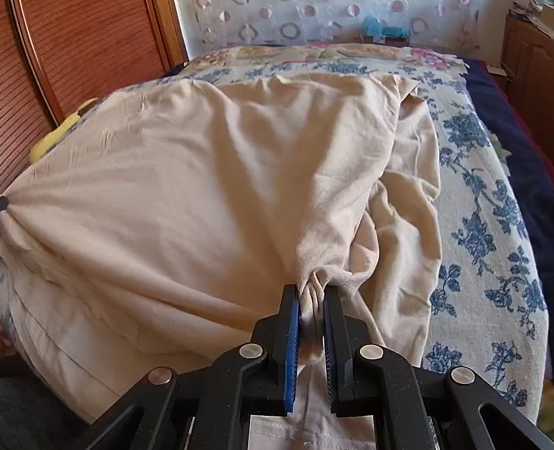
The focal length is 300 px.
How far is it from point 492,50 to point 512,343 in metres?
2.365

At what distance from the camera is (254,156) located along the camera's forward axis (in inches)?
8.28

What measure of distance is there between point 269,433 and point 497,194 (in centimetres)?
18.9

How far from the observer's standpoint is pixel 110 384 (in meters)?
0.126

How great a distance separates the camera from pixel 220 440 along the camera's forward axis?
51 millimetres

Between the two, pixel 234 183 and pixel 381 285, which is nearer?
pixel 381 285

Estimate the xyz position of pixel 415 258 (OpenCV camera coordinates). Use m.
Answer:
(0.068, 0.017, 0.141)

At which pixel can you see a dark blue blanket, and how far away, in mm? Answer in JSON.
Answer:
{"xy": [540, 190], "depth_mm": 529}

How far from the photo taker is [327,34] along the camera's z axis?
188.3 cm

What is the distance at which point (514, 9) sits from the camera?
1.181 meters

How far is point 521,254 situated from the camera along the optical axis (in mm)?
129

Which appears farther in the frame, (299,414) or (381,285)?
(381,285)

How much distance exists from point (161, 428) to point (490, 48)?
245.8cm

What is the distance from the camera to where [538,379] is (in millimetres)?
87

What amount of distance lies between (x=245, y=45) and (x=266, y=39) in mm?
182

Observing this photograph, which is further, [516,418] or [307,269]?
[307,269]

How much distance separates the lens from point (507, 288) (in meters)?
0.120

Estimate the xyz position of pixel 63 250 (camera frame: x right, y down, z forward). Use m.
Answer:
(-0.150, 0.017, 0.178)
